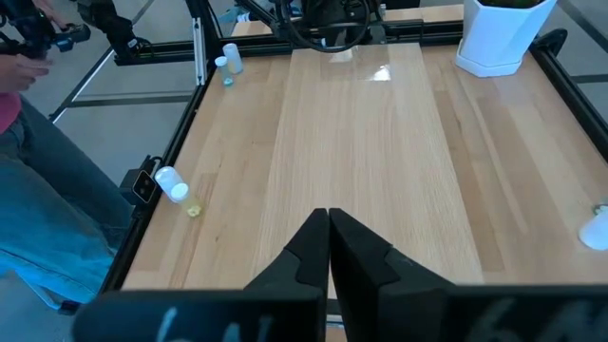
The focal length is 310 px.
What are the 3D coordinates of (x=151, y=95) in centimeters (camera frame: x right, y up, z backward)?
(-113.8, 55.9, -230.3)

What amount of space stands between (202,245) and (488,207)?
1.392 ft

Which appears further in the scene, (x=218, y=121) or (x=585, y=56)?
(x=585, y=56)

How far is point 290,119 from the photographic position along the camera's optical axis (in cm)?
39.7

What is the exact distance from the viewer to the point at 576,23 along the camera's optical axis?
7.262 ft

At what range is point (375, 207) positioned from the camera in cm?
30.1

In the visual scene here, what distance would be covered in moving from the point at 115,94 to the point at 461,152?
260.0 centimetres

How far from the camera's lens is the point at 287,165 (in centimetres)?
34.8

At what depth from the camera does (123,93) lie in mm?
2375

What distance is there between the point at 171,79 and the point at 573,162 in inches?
99.18

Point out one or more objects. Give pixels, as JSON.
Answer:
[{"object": "person", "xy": [28, 142]}]

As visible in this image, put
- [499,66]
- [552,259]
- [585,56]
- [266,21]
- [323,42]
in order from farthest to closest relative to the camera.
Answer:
[585,56]
[266,21]
[499,66]
[323,42]
[552,259]

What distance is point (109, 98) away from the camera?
2.348 meters

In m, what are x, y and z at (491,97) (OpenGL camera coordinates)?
(0.359, 0.139, -0.584)

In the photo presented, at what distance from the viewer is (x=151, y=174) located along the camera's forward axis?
0.526 metres

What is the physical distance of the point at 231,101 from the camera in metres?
0.676

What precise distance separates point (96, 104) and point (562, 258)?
2.773 m

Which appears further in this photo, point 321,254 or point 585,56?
point 585,56
